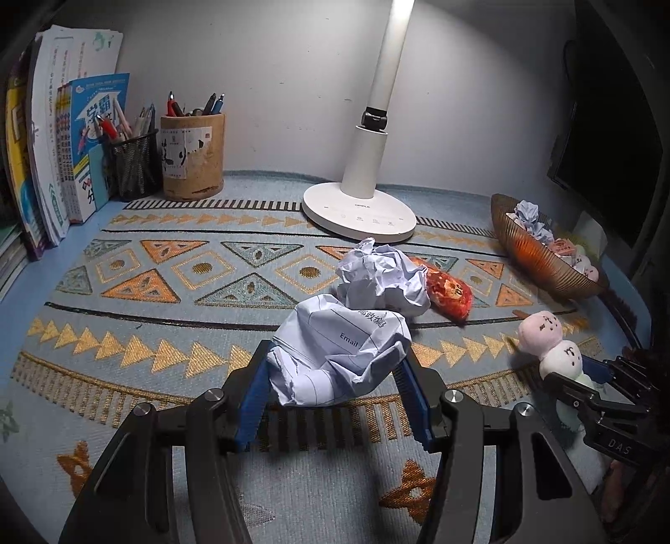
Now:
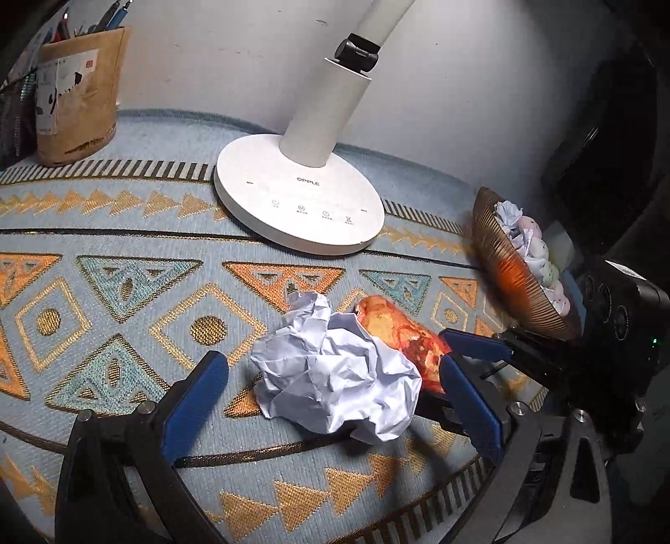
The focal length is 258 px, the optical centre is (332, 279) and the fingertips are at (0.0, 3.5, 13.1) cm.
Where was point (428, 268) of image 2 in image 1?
[456, 253]
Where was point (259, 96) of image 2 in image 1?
[319, 158]
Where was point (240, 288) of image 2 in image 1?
[327, 256]
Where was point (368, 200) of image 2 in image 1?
[403, 213]
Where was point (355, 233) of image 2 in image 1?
[395, 230]
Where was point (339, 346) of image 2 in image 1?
[380, 253]
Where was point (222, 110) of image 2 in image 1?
[297, 169]
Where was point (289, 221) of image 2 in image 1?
[353, 224]
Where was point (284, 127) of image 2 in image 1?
[341, 177]
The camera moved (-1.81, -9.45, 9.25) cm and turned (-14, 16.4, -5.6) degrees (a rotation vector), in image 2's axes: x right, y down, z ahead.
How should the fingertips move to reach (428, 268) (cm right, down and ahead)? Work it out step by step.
Same point in image 1: (456, 253)
Lens distortion: small
With the camera's turn undone = (456, 253) rotated by (14, -16.4, 5.6) degrees = (382, 200)
Shift in y = 200 - 268 = -68 px
Pixels from centre = 200 - 279 = -79 px
Depth = (focal length * move down - pixels from centre * move ahead) / shift = (258 * (-9.45) - (-79) * 9.25) / (-68) = (-2438.1 - (-730.75)) / (-68) = -1707.35 / (-68) = 25.1 cm
Right of the camera ~ 9.8 cm
Down from the camera ~ -1.2 cm
Offset = (right, down, depth) - fingertips = (9.8, -1.2, 25.1) - (0.0, 3.5, 13.1) = (9.8, -4.7, 12.0) cm
Between the fingers? no
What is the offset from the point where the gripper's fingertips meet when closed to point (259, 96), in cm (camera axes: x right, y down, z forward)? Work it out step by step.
Same point in image 1: (319, 158)
Lens distortion: too large to triangulate
Depth ~ 22.1 cm
Right of the camera ~ -8.0 cm
Down from the camera ~ -19.9 cm
Offset = (right, down, depth) - fingertips = (-8.0, -19.9, 22.1) - (0.0, 3.5, 13.1) = (-8.0, -23.4, 9.0) cm
Between the fingers? no
